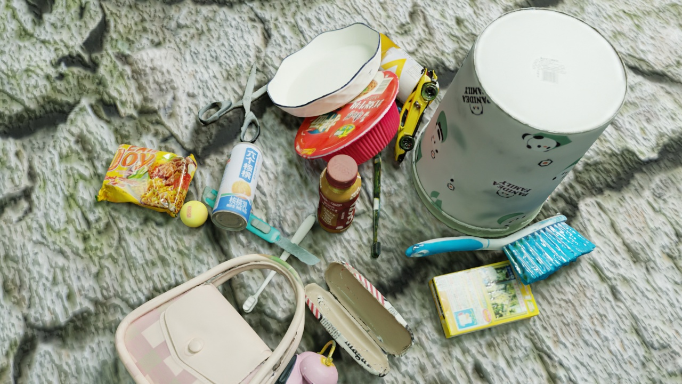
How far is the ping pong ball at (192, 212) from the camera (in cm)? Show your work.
Edges: (179, 213), (208, 213)
Actual span across the line of sight ≈ 4.3 cm
Span in pixels = 208 − 179 = 29 px
Focal length ≈ 490 px
Depth = focal length × actual span ÷ span in pixels = 490 × 4.3 ÷ 29 = 72.7 cm
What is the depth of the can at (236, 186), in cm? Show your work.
Edges: (252, 143), (226, 229)
Actual span across the line of sight ≈ 13.7 cm
Span in pixels = √((252 − 226)² + (229 − 143)²) = 90 px
Depth = focal length × actual span ÷ span in pixels = 490 × 13.7 ÷ 90 = 74.6 cm
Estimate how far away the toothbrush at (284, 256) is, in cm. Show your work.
Edges: (315, 215), (244, 311)
Actual span across the line of sight ≈ 17.9 cm
Span in pixels = √((315 − 244)² + (311 − 215)²) = 119 px
Depth = focal length × actual span ÷ span in pixels = 490 × 17.9 ÷ 119 = 73.7 cm
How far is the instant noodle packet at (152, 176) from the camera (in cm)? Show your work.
Edges: (107, 170), (188, 188)
Actual span across the line of sight ≈ 12.9 cm
Span in pixels = √((188 − 107)² + (188 − 170)²) = 83 px
Depth = focal length × actual span ÷ span in pixels = 490 × 12.9 ÷ 83 = 76.2 cm
